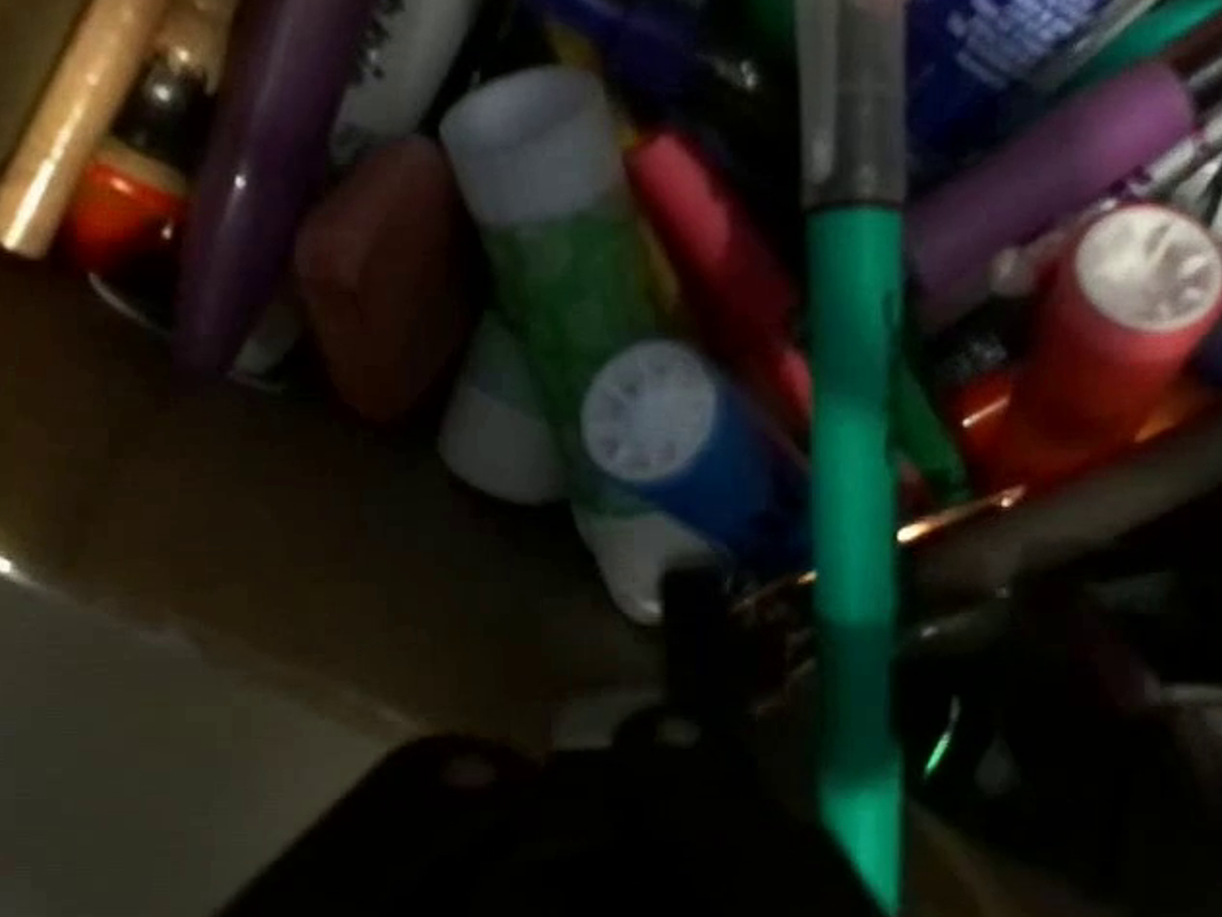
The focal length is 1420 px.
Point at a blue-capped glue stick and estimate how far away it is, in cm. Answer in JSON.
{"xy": [685, 449], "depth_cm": 15.9}
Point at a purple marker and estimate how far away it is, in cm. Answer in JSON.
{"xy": [306, 8], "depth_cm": 15.8}
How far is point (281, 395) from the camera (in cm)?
19.2
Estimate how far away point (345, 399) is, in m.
0.195
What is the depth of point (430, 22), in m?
0.171
